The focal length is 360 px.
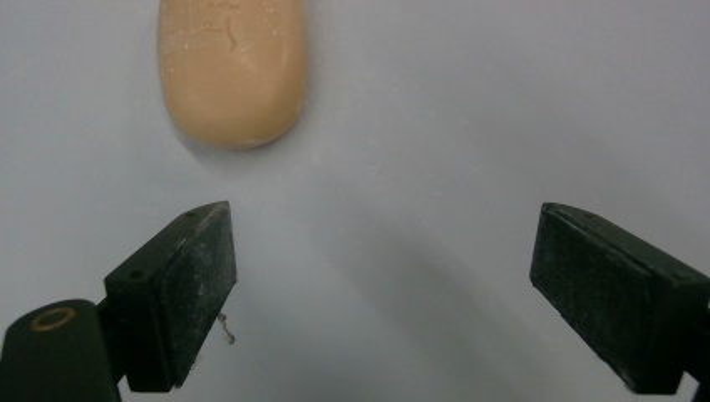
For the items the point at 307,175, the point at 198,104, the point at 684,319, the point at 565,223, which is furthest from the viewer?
the point at 307,175

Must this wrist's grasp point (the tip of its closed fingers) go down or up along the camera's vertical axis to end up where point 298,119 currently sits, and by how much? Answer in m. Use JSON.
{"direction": "up", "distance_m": 0.043}

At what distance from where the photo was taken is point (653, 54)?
15.6cm

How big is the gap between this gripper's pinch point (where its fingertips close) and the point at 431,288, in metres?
0.04

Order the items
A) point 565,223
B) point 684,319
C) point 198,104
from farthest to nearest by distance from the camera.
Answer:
point 198,104
point 565,223
point 684,319

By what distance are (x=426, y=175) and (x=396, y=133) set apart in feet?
0.07

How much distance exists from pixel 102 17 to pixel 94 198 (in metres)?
0.08

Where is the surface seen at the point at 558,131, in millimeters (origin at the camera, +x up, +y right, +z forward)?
(30, 86, 151)

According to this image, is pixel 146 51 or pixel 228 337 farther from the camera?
pixel 146 51

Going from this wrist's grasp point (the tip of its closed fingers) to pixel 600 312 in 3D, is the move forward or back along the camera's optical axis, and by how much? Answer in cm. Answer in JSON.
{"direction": "back", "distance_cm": 4.0}

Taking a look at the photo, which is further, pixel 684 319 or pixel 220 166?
pixel 220 166

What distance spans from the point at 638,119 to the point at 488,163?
0.221 feet

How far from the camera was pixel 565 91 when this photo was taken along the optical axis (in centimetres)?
15.4

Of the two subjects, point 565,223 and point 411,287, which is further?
point 411,287

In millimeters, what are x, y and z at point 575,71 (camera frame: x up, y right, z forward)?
(56, 96, 155)

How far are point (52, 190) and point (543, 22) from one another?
8.77 inches

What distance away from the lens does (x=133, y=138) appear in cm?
15.4

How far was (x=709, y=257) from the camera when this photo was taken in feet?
0.47

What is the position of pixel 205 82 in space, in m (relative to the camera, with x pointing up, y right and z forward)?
(0.042, -0.053, 0.129)

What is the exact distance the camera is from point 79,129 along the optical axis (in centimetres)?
15.5

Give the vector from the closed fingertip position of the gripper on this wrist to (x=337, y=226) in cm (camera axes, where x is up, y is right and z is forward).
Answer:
(-0.2, -1.5, 3.4)

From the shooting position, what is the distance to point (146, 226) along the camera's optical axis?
0.484 feet

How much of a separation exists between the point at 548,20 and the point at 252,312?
6.96 inches

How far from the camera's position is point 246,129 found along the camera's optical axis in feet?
0.43

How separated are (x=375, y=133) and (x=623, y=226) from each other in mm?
106

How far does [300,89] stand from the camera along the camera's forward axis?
13.9cm

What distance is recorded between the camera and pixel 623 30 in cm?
15.8
